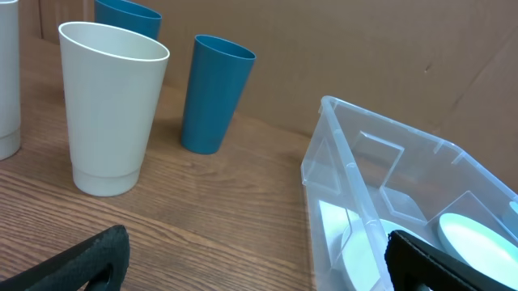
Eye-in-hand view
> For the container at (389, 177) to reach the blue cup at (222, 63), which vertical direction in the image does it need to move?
up
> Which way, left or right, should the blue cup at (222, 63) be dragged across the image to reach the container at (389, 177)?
right
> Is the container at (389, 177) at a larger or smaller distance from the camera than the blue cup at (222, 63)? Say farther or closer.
farther
